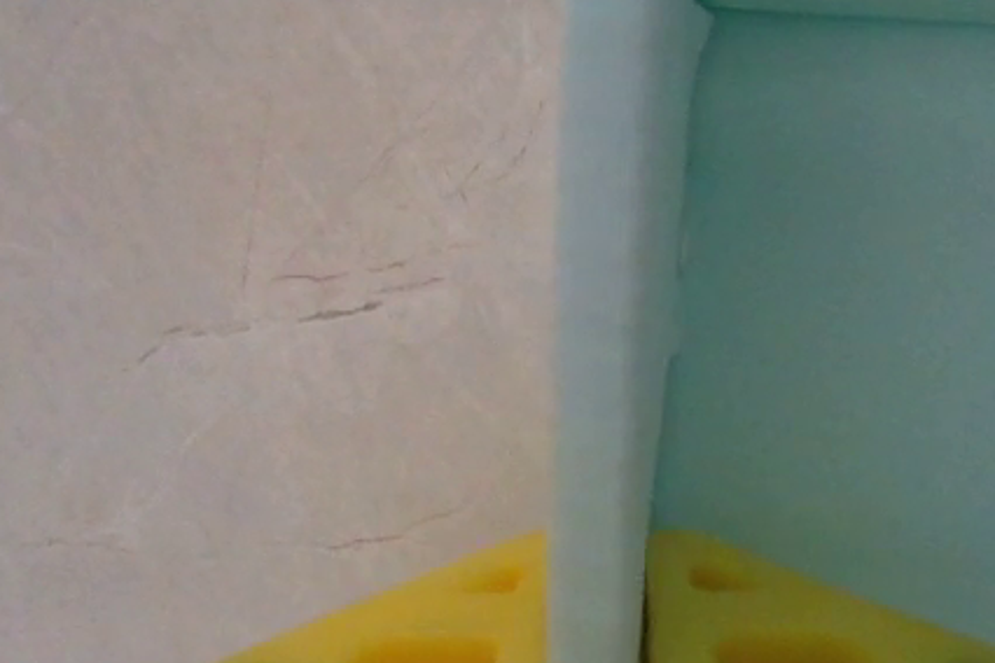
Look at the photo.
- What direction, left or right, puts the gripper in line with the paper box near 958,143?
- right
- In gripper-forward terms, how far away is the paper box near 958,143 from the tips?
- 1.7 centimeters
